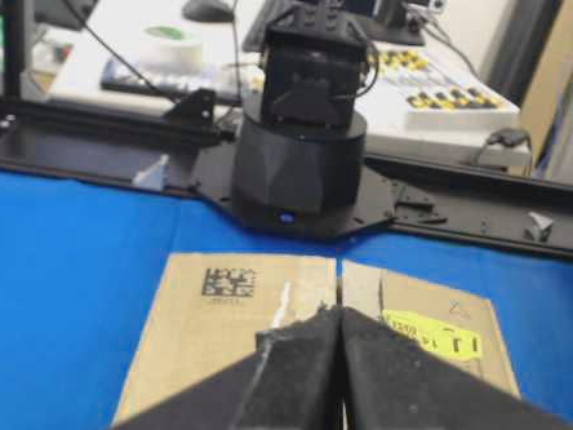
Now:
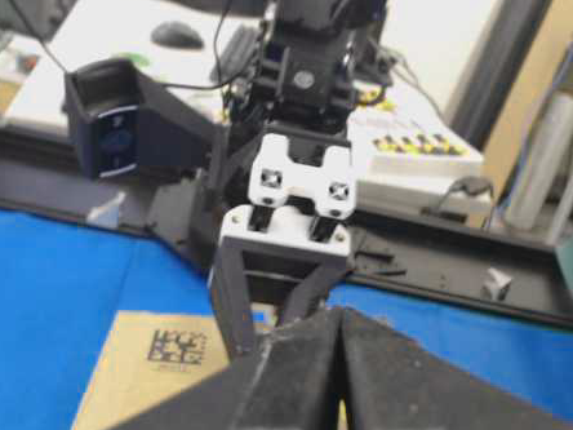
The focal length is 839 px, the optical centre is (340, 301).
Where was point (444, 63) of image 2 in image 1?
[475, 25]
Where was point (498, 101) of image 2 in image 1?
[532, 59]
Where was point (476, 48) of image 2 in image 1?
[507, 7]
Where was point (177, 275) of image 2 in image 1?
[223, 231]
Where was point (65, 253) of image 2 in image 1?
[114, 215]
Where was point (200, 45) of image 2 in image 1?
[231, 16]
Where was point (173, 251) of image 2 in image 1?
[217, 206]
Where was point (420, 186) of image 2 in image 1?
[457, 140]
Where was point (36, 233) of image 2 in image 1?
[86, 197]
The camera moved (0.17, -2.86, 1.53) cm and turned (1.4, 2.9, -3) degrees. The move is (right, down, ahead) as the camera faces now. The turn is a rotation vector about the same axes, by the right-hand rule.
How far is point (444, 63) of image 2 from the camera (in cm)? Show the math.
Same point in image 1: (475, 25)
Lens distortion: small
With the camera's turn undone = (475, 25) rotated by (-1.4, -2.9, 3) degrees = (444, 56)
Parallax in y = 56 - 63 = -7 px, too small to triangulate
Estimated depth ~ 282.3 cm
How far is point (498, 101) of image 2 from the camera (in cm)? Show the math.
Same point in image 1: (532, 59)
Lens distortion: small
With the camera's turn undone = (532, 59) rotated by (-1.4, -2.9, 3) degrees = (498, 93)
Parallax in y = 93 - 101 = -8 px, too small to triangulate
Estimated depth ~ 271.4 cm
